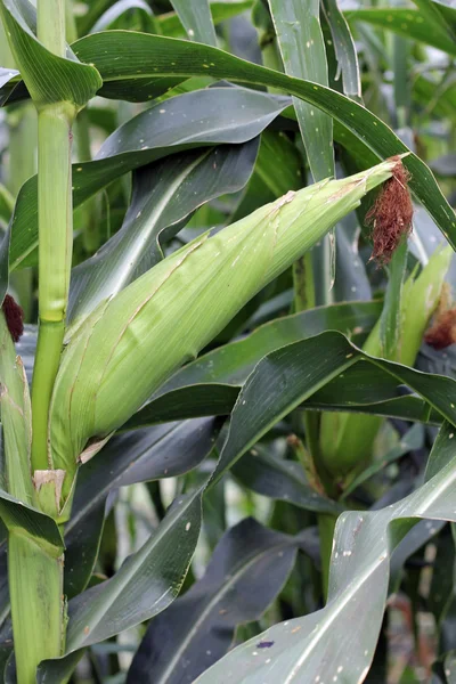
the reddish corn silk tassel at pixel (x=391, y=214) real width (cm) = 3
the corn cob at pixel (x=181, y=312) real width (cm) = 5
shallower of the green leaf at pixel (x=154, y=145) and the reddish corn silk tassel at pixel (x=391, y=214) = reddish corn silk tassel
